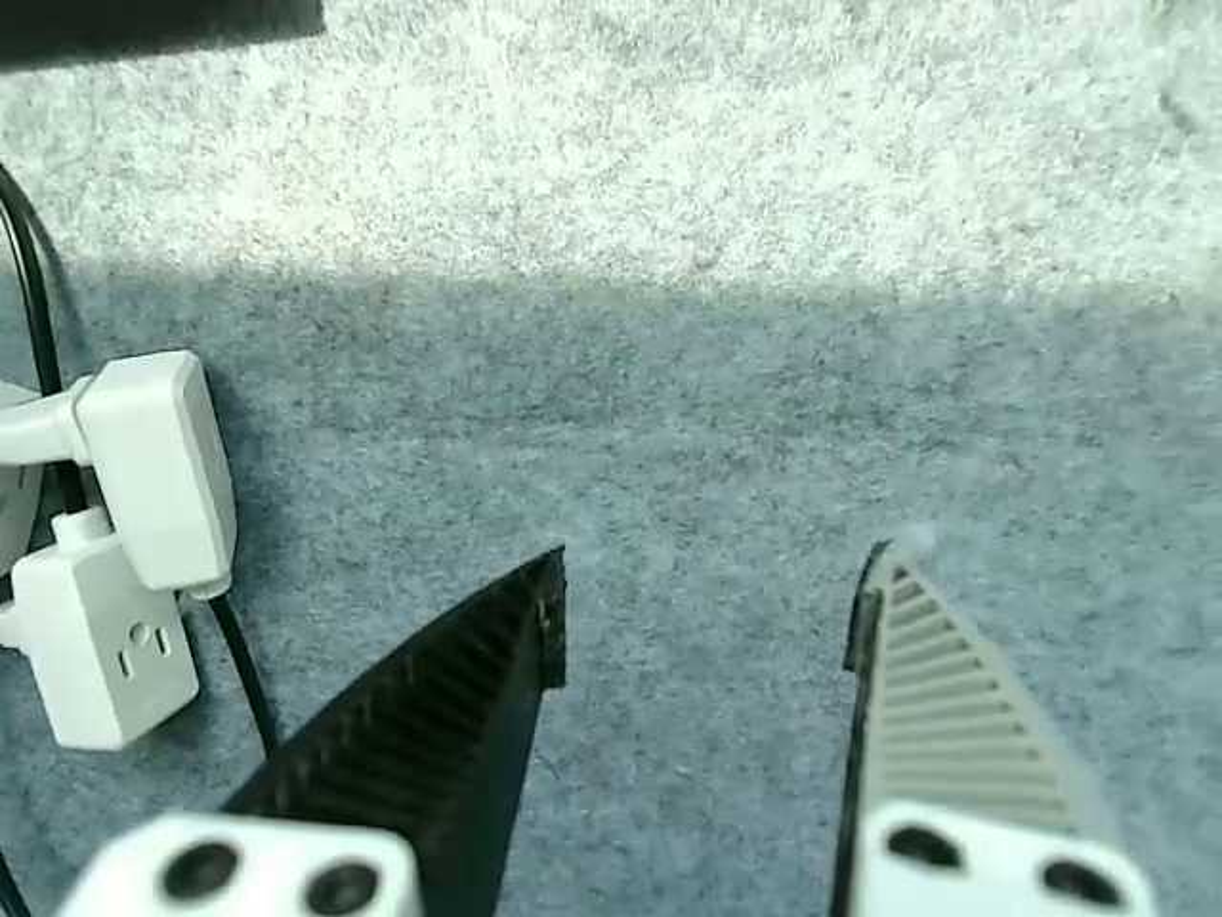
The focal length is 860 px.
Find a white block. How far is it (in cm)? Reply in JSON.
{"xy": [161, 470], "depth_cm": 17.8}
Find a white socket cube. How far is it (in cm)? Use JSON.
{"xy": [107, 650], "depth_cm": 19.7}
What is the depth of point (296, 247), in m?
0.19
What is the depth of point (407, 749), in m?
0.09
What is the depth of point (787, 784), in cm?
22.1
